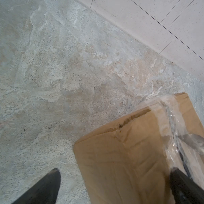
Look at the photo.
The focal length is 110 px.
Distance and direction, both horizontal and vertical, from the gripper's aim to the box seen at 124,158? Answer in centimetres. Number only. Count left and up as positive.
-0.8, 2.1
